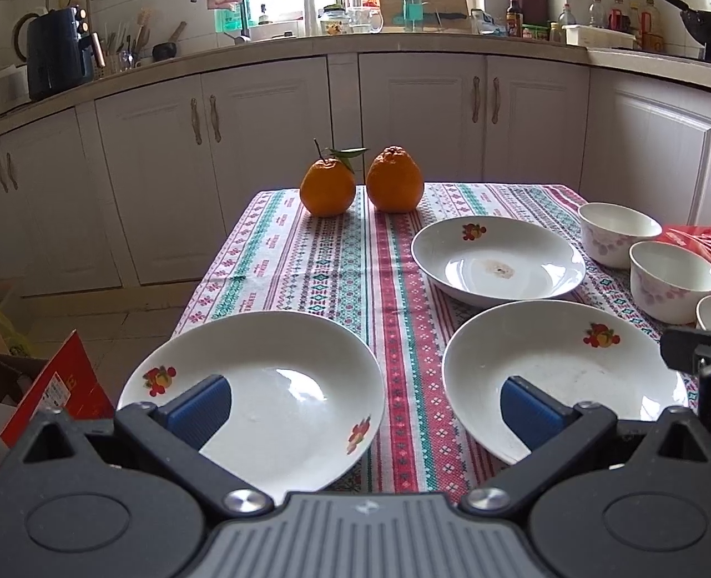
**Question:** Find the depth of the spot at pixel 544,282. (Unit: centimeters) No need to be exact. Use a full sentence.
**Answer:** The distance between the lens and the spot at pixel 544,282 is 40 centimeters.

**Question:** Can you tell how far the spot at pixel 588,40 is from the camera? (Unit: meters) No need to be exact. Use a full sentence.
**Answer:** From the lens, the spot at pixel 588,40 is about 1.00 meters away.

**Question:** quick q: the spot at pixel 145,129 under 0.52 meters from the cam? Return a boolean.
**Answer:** false

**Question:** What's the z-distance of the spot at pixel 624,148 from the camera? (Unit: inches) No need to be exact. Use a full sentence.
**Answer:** The spot at pixel 624,148 has a depth from the camera of 38 inches.

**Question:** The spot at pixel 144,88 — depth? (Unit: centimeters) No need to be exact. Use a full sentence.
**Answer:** Measured from the camera, the spot at pixel 144,88 is 101 centimeters away.

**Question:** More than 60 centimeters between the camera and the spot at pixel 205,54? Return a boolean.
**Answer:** true

